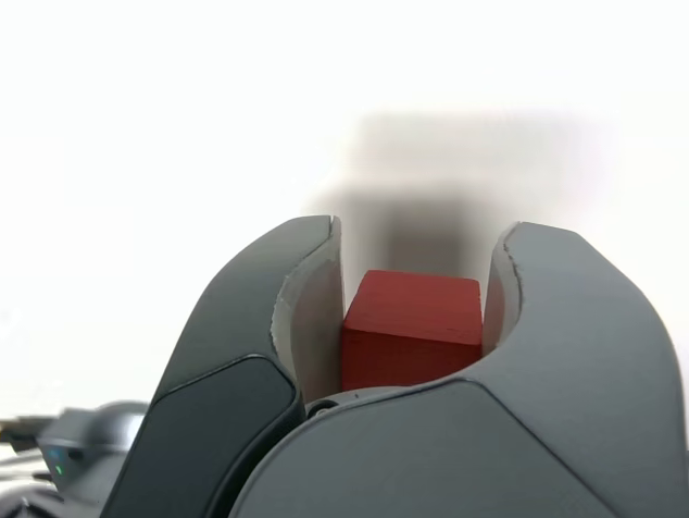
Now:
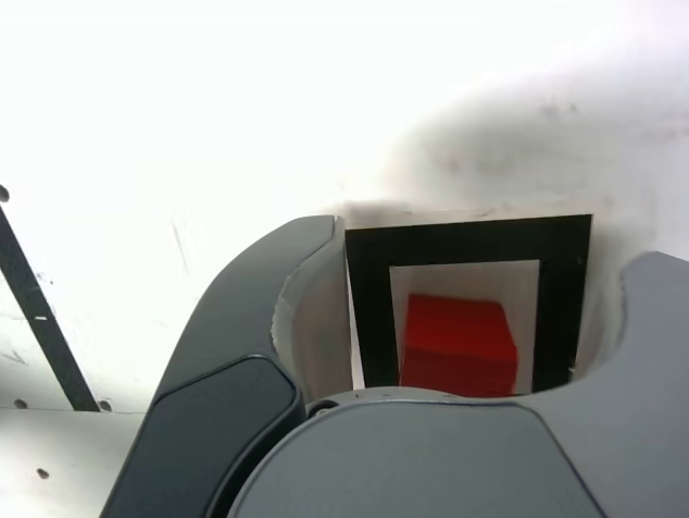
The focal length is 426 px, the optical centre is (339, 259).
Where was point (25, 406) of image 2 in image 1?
out of view
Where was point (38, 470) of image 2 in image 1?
out of view
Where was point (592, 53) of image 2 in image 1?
out of view
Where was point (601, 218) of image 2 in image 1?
out of view
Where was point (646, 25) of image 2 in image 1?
out of view
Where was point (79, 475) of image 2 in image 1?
out of view
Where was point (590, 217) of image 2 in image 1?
out of view
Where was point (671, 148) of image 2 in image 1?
out of view
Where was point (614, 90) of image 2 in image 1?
out of view
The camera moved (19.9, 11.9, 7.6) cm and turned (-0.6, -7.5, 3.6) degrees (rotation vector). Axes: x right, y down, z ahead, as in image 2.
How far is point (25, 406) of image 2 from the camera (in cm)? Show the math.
In image 1: out of view, so can't triangulate
Depth ~ 27.4 cm
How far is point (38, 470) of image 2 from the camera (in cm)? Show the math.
In image 1: out of view, so can't triangulate
Depth ~ 30.3 cm
